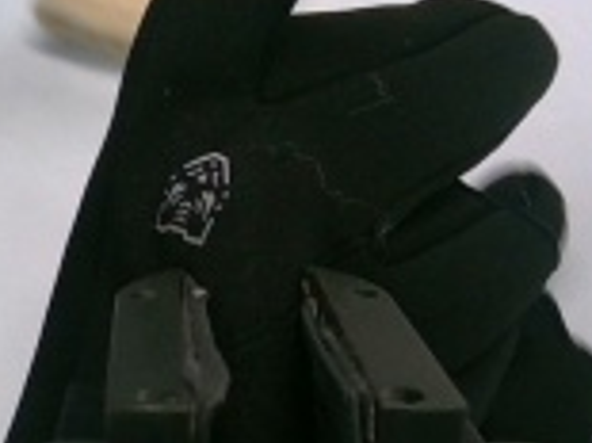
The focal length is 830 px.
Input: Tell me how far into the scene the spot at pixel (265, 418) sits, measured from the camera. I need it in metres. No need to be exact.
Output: 0.09
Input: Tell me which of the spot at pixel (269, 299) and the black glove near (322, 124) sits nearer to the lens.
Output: spot at pixel (269, 299)
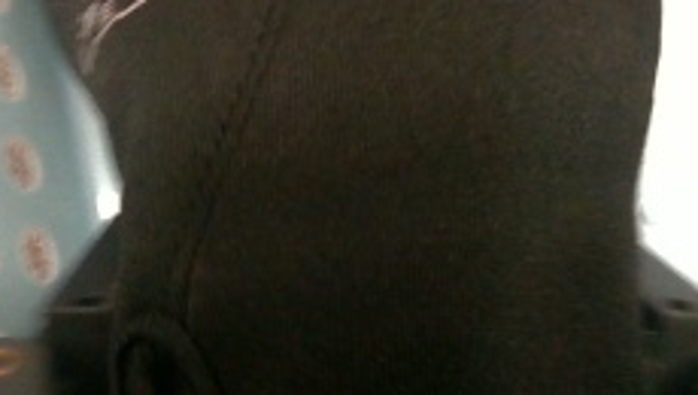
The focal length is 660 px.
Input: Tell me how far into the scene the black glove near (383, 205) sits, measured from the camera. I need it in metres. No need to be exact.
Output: 0.08
